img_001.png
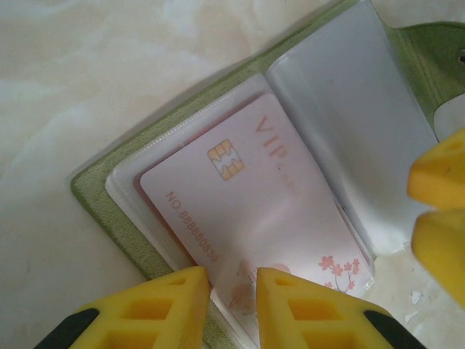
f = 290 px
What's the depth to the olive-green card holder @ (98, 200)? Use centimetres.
8.6 centimetres
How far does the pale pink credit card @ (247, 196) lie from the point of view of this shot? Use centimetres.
9.6 centimetres
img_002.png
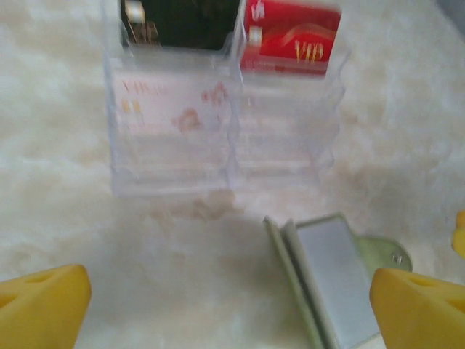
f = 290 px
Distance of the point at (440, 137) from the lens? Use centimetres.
39.0 centimetres
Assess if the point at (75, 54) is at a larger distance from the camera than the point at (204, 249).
yes
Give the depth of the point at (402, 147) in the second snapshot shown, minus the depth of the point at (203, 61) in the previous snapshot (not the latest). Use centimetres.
25.5 centimetres
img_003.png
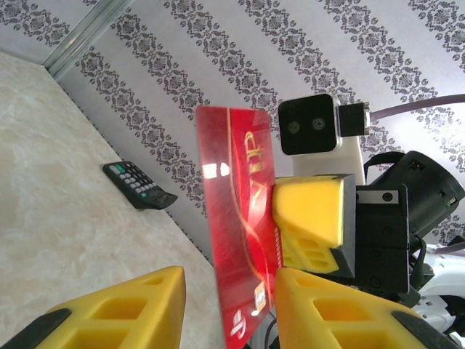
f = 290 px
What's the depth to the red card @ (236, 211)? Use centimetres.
10.2 centimetres
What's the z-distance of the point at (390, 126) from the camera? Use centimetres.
66.0 centimetres
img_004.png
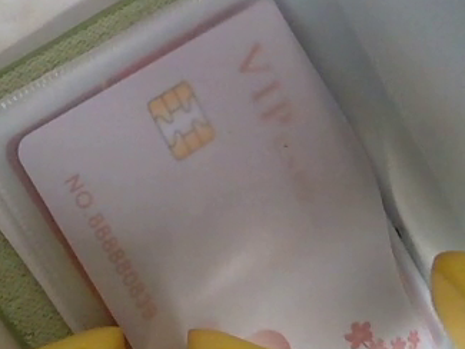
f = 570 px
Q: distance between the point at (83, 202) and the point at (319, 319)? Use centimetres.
5.0 centimetres
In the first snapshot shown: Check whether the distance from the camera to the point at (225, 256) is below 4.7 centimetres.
no
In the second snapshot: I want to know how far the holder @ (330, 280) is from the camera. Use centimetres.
23.3 centimetres
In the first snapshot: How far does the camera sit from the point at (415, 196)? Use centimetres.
10.3 centimetres
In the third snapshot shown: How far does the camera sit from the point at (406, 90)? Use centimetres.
64.4 centimetres
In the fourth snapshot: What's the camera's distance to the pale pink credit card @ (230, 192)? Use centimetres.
10.1 centimetres
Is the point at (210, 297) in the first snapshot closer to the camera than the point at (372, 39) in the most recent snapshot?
yes
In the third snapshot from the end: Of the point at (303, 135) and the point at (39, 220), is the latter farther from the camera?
no
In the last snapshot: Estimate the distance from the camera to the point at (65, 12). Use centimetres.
9.5 centimetres
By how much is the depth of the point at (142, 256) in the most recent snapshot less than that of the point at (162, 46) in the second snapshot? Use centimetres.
12.4 centimetres
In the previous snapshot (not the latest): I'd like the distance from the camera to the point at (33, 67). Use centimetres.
61.0 centimetres
